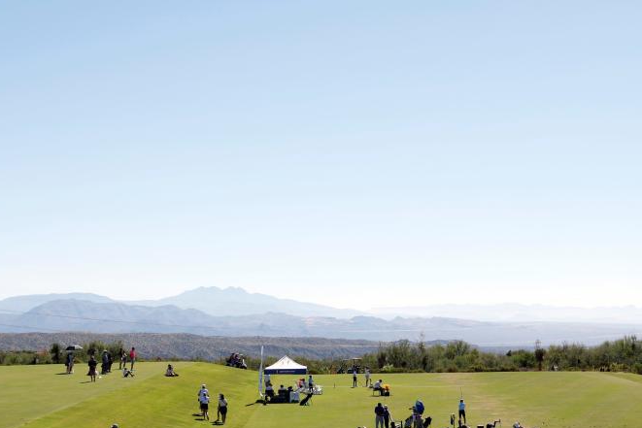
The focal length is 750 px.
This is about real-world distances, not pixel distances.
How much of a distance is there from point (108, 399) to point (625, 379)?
44.5 metres

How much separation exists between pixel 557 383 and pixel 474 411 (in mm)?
16640

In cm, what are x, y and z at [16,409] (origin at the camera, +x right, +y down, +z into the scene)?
(-1560, 1006, 3879)

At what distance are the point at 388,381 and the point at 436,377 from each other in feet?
23.0

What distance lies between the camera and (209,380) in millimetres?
61525

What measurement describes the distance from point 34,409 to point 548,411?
3069 cm

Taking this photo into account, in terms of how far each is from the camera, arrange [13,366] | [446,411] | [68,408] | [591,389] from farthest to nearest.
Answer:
1. [13,366]
2. [591,389]
3. [446,411]
4. [68,408]

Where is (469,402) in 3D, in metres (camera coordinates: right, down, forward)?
(10.65, 13.53, 53.00)

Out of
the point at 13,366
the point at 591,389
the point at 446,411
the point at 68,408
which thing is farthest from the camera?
the point at 13,366

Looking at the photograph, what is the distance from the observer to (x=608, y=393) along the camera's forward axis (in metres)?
53.3

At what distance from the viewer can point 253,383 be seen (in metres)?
67.4

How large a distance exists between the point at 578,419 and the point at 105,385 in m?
29.7

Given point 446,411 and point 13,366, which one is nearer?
point 446,411

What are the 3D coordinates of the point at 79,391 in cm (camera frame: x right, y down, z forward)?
(-1467, 1083, 4577)

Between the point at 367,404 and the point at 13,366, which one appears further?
the point at 13,366

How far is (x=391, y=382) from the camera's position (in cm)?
6824

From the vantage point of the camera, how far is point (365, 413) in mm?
47953

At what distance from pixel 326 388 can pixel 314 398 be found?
7536 millimetres

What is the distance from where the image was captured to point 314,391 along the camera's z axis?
190 feet

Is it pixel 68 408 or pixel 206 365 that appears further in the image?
pixel 206 365

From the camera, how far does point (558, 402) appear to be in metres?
51.1

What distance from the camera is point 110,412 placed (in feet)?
130

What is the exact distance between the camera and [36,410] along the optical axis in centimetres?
3847
